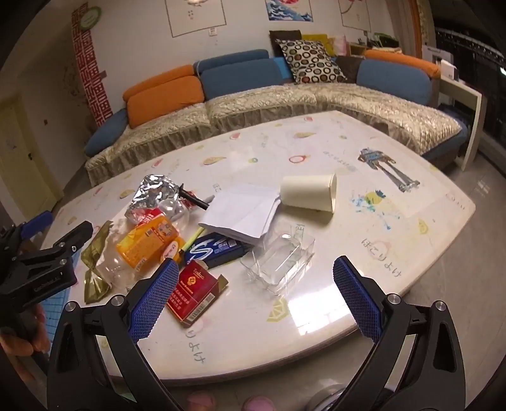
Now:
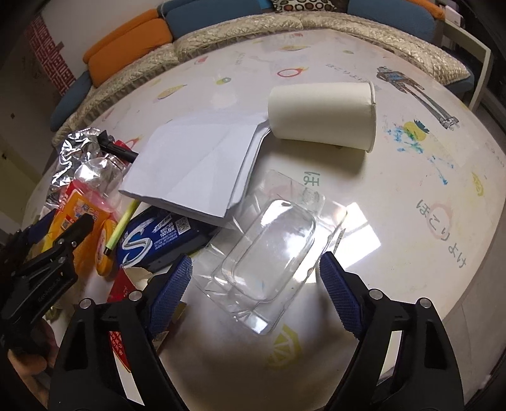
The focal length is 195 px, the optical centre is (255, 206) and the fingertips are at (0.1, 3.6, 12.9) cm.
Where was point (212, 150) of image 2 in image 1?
[253, 209]
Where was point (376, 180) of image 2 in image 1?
[336, 229]
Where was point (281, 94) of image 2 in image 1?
[287, 182]
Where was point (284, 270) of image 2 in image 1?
[285, 271]
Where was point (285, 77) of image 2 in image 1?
[293, 163]
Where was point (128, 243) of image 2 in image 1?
[195, 250]
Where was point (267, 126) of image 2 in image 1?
[279, 199]
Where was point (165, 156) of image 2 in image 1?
[226, 207]
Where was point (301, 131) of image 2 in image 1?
[296, 202]
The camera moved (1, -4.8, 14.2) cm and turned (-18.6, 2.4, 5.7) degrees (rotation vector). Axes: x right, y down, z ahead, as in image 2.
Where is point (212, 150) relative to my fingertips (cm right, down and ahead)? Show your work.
Match in image 1: (253, 209)
Lens distortion: small
With the camera's turn undone = (253, 209) rotated by (18.6, -2.4, -5.7) degrees = (242, 144)
Parallax in x = 242 - 212 = 30 px
Pixels from centre = 242 - 255 = -13 px
Depth = (focal length · move right - pixels from centre · move ahead) / parallax = (195 · 1 - (-13) · 14.2) / 30 = (195 - (-184.6)) / 30 = 379.6 / 30 = 12.7 cm
Right of the camera ≈ -2.9 cm
Down from the camera ≈ -3.8 cm
From the fingertips = (right, down, depth) - fingertips = (-2.9, -3.8, 12.7) - (0.1, 3.6, 12.9) = (-3.0, -7.4, -0.2) cm
Between the fingers? no
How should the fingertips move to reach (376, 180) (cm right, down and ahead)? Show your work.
Match in image 1: (336, 229)
Lens distortion: too large to triangulate
Estimated depth ≈ 14.6 cm
Right of the camera ≈ 10.6 cm
Down from the camera ≈ -2.2 cm
From the fingertips = (right, down, depth) - fingertips = (10.6, -2.2, 14.6) - (0.1, 3.6, 12.9) = (10.5, -5.8, 1.7) cm
Between the fingers? no
